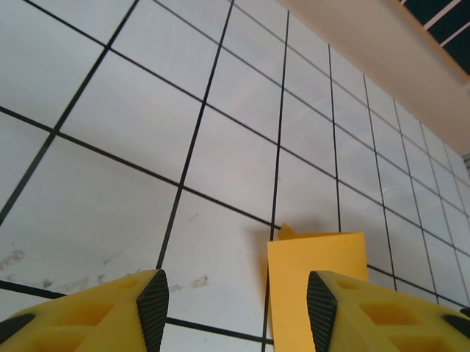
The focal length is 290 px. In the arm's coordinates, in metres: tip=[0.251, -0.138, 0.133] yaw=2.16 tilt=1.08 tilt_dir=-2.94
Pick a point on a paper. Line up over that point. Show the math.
Paper: at (316, 264)
Spot straight below the gripper: (123, 307)
Offset right in the picture ≈ 0.146 m
Offset up in the picture ≈ 0.038 m
Picture right, in the arm's axes = (cos(yaw), sin(yaw)) = (cos(2.16), sin(2.16)) = (-0.556, 0.831)
Picture up, in the arm's axes = (-sin(yaw), cos(yaw)) = (-0.831, -0.556)
Move = offset right · picture right + offset up · picture up = 0.146 · (-0.556, 0.831) + 0.038 · (-0.831, -0.556) = (-0.113, 0.100) m
Target = tip + move = (0.251, -0.138) + (-0.113, 0.100) = (0.138, -0.038) m
Distance to move = √((-0.113)² + 0.100²) = 0.151 m
Already lined up (within 0.02 m)? 0.151 ≥ 0.02, so no
